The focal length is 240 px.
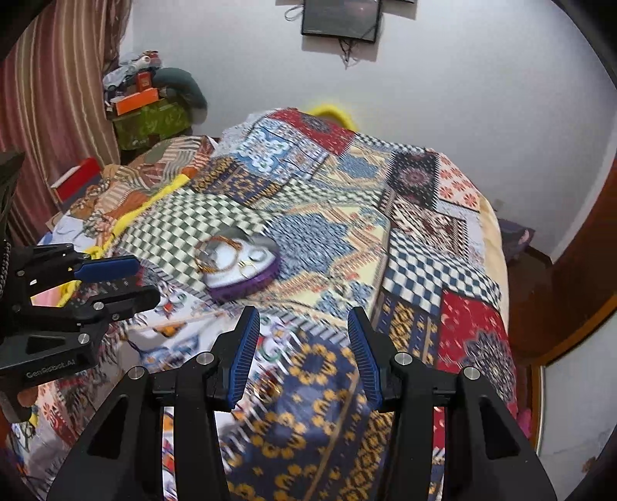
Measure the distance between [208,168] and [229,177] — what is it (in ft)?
0.329

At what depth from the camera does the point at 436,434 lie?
0.146 meters

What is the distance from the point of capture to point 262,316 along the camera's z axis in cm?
22.9

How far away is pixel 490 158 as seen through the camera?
39.78 inches

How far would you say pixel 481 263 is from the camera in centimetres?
39.9

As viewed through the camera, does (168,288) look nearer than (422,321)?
No

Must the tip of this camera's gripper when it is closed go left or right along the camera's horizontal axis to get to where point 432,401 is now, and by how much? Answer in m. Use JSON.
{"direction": "right", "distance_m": 0.038}

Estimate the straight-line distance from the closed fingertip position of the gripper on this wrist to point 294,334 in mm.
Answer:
94

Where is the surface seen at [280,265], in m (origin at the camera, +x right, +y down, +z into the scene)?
(-0.025, 0.013, 0.291)

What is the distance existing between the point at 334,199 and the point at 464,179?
0.459 meters

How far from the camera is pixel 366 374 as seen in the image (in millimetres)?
80

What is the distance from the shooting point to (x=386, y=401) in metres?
0.061

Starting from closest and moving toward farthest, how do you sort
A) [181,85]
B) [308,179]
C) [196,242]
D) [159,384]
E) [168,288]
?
[159,384] → [168,288] → [196,242] → [308,179] → [181,85]

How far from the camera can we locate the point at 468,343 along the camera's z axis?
0.723 feet

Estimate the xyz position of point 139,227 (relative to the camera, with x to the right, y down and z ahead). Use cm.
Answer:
(-28.6, -4.8, 34.9)

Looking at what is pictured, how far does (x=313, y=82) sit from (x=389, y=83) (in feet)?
1.412

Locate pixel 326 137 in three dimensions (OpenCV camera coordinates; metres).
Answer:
(0.077, -0.355, 0.653)

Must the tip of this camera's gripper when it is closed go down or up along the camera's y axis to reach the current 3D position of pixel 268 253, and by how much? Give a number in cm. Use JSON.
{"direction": "up", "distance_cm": 3.9}

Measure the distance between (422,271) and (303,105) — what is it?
1321 mm

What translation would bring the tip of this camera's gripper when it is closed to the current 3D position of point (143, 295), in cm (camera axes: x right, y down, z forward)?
(-10.4, -1.0, 0.1)

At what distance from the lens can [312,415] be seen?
0.524 feet

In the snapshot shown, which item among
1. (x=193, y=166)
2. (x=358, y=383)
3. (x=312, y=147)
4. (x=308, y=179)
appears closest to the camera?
(x=358, y=383)

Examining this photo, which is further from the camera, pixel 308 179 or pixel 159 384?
pixel 308 179

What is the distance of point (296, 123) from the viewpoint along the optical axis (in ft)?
2.036

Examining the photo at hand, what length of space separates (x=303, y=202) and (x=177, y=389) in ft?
1.310

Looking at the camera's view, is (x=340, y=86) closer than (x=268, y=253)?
No

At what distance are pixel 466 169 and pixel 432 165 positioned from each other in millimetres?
873
